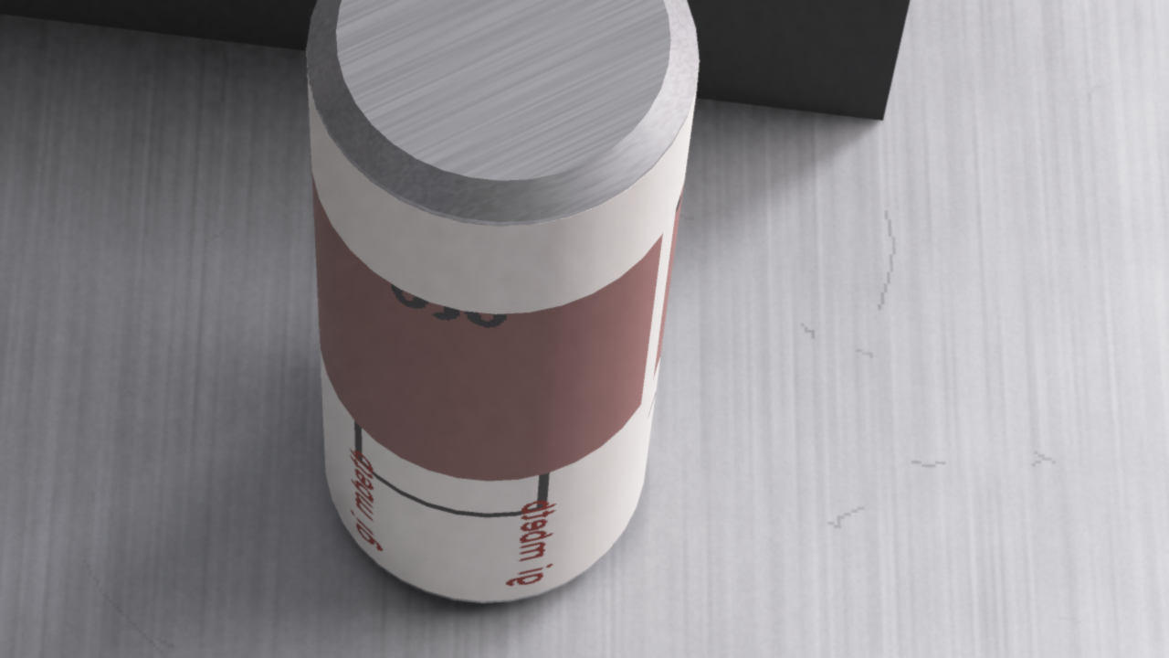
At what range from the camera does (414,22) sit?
490 mm

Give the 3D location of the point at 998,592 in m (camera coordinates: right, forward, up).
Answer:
(0.068, 0.601, -0.043)

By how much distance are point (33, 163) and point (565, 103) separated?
17.3 cm

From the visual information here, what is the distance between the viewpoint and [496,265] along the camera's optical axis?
0.491m

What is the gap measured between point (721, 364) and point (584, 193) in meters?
0.141

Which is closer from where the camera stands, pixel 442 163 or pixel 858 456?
pixel 442 163

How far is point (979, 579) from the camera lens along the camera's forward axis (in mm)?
602

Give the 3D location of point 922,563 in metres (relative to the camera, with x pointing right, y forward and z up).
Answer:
(0.056, 0.603, -0.039)

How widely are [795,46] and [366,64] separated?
15.3cm

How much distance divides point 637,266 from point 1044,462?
5.06 inches

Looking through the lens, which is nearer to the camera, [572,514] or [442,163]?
[442,163]

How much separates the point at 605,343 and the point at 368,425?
0.047 m

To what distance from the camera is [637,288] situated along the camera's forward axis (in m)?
0.516

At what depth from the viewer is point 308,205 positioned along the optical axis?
0.630m

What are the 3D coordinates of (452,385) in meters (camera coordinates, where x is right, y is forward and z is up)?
(-0.019, 0.524, -0.008)

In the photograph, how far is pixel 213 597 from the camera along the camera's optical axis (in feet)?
1.951

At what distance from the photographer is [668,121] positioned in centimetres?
48.7

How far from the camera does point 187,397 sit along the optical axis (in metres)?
0.611

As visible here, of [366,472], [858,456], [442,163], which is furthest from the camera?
[858,456]

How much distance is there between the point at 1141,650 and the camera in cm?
59.7

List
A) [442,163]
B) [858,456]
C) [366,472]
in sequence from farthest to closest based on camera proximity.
[858,456], [366,472], [442,163]

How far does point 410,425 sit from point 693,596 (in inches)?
3.09

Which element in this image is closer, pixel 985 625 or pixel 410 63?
pixel 410 63
